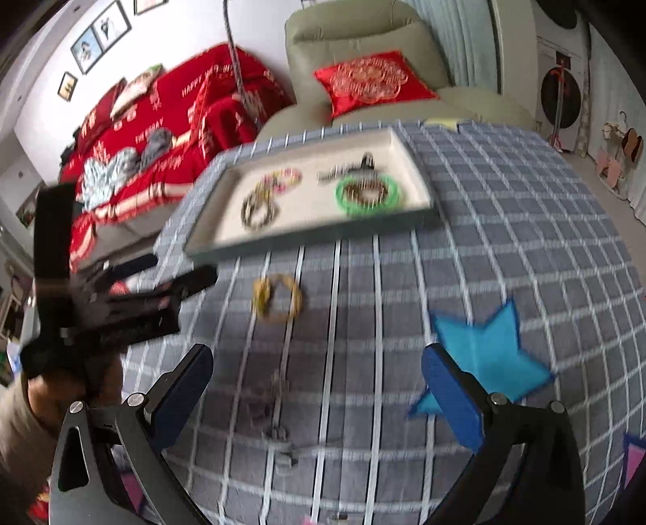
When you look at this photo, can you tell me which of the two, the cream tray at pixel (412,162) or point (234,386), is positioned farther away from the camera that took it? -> The cream tray at pixel (412,162)
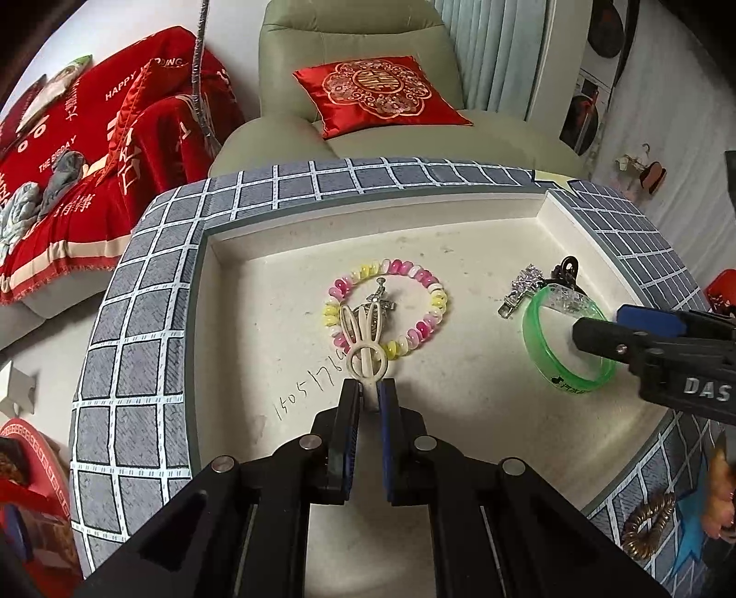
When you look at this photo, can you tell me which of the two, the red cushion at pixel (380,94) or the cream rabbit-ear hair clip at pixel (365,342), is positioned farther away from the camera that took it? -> The red cushion
